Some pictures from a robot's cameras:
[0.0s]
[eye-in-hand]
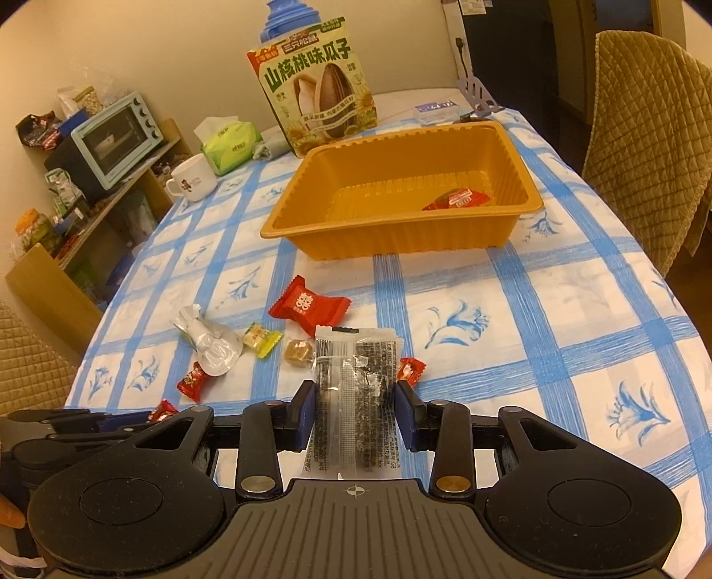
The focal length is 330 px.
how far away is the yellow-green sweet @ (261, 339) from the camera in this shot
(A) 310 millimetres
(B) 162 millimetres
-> A
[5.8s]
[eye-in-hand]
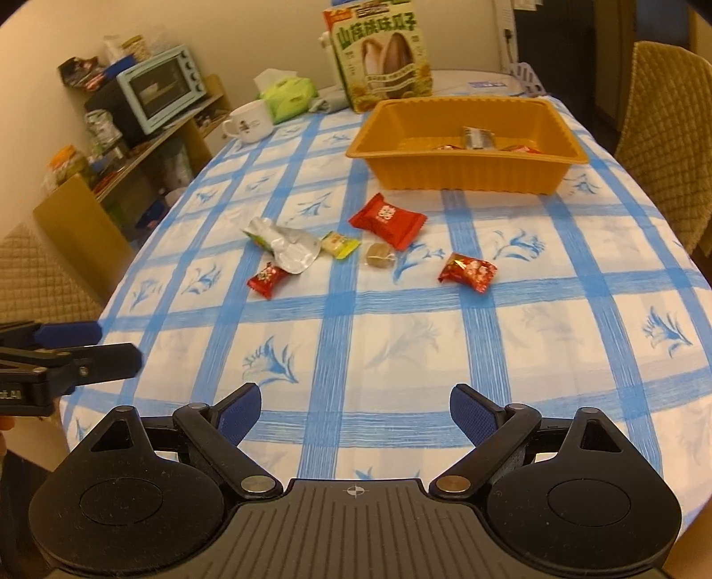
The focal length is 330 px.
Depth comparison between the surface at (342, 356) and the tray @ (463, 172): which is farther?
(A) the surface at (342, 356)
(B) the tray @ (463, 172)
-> B
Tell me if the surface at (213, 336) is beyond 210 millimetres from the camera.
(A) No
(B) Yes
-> B
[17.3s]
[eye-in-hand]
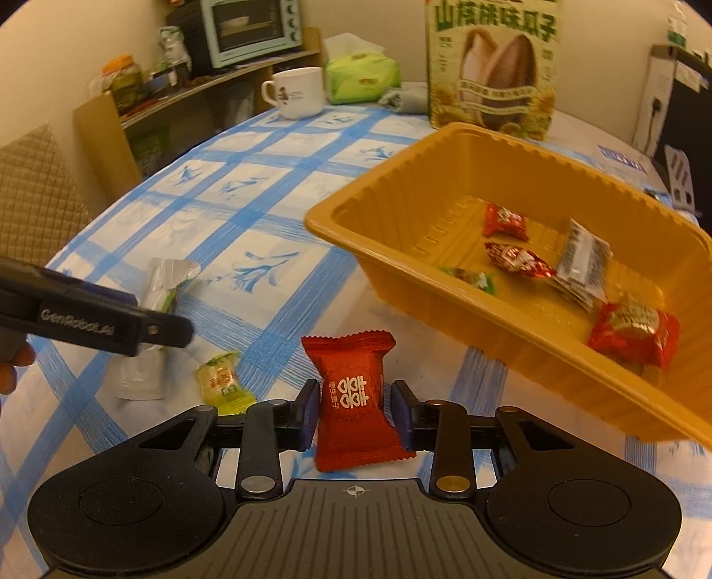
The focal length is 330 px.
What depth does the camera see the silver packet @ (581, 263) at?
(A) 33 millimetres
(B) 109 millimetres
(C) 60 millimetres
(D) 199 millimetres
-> D
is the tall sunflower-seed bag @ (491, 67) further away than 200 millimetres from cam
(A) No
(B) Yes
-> B
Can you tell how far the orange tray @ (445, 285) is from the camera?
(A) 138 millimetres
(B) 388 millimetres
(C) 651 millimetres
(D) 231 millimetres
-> A
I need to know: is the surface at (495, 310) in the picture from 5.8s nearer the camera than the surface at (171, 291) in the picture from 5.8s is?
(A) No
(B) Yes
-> B
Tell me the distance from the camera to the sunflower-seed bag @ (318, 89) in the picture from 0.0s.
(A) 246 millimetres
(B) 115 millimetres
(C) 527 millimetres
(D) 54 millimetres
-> C
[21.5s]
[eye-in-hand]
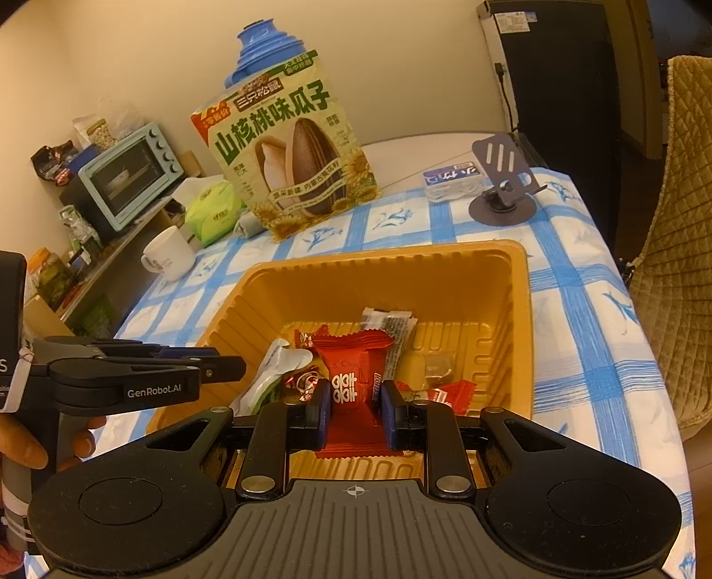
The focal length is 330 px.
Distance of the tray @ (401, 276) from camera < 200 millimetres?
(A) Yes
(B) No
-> B
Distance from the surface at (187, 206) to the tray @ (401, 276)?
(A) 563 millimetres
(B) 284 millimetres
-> A
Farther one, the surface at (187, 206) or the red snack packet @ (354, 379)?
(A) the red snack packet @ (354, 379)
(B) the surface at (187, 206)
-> B
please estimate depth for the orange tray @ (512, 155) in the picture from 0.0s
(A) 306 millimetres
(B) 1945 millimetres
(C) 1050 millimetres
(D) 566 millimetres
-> A
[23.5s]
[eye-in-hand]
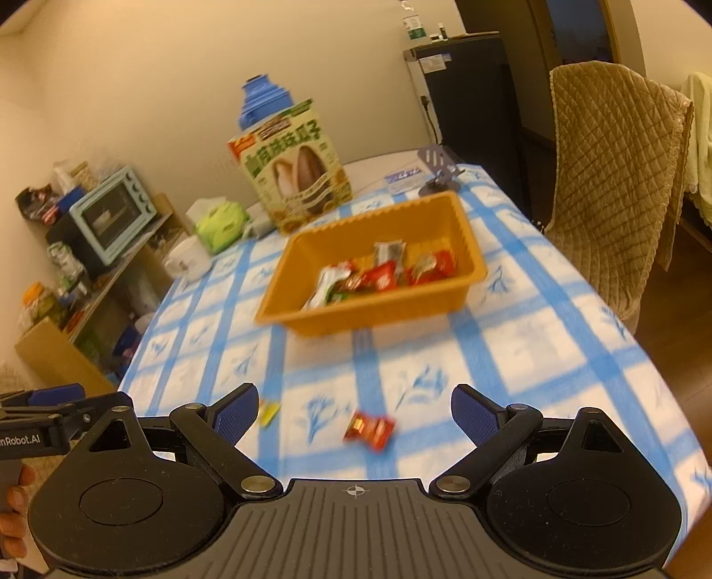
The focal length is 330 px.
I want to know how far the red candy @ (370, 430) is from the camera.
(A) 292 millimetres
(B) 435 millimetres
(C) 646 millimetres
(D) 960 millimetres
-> A
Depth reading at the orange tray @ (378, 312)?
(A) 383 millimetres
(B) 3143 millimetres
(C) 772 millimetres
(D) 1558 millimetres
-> A
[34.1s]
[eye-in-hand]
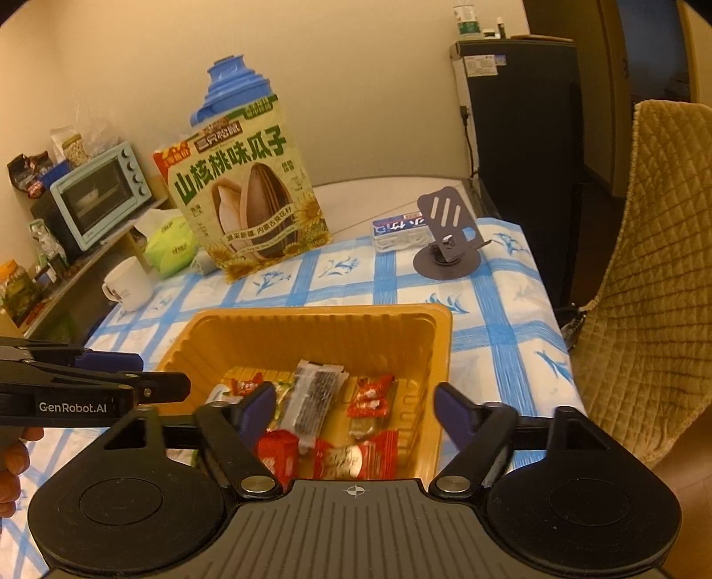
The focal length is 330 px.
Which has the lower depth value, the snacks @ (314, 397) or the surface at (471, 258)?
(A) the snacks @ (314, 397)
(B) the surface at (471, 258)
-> A
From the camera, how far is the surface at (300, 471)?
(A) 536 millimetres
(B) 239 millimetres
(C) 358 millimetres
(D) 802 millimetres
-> B
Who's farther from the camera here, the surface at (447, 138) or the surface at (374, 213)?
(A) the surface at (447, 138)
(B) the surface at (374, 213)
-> A
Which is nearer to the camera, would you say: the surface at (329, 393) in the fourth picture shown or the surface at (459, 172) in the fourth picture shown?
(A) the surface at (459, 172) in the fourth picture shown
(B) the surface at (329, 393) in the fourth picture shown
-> B
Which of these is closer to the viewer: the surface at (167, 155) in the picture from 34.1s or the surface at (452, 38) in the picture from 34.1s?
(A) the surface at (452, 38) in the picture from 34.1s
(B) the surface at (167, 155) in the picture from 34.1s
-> B
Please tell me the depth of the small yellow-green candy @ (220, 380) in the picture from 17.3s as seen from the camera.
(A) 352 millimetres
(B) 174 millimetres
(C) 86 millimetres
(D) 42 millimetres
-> B
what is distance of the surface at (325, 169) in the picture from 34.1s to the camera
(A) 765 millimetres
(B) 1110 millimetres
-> B
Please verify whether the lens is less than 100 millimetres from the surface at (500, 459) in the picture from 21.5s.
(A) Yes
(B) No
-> A
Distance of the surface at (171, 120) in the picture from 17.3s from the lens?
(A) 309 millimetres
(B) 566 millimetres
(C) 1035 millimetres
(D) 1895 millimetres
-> C
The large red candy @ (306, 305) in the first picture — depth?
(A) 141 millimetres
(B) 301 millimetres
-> B
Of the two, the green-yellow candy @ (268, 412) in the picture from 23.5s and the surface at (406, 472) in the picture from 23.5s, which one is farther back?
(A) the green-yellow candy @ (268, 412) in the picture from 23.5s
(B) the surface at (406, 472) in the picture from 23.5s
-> A
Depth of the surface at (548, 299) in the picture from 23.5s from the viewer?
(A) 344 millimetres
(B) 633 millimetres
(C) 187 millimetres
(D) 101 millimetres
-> A
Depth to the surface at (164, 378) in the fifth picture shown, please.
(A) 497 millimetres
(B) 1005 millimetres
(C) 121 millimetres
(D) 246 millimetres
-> A
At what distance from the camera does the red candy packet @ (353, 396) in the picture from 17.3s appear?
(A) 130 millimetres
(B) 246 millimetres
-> A
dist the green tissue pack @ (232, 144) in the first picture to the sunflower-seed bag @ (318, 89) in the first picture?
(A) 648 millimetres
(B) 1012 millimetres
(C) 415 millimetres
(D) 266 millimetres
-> D
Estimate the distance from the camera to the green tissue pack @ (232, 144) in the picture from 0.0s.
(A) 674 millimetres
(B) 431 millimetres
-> A
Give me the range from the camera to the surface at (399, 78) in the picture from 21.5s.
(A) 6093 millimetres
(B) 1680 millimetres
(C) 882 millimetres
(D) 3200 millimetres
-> C
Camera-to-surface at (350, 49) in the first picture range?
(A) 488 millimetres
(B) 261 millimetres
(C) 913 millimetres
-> A
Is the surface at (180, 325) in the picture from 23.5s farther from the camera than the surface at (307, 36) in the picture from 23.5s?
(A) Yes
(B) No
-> B
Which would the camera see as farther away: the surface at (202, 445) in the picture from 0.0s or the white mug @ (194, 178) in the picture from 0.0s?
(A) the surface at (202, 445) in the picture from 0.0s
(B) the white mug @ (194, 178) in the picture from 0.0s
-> B
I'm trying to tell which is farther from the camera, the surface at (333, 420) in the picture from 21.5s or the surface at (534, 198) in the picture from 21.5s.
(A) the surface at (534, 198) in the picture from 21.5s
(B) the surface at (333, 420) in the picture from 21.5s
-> A
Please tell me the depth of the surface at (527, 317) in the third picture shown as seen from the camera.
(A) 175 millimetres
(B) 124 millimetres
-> B
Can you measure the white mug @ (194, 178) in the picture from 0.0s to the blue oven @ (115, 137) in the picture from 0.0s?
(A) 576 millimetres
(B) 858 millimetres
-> B
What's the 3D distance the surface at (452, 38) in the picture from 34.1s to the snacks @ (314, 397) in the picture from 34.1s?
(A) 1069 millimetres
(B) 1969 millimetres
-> A
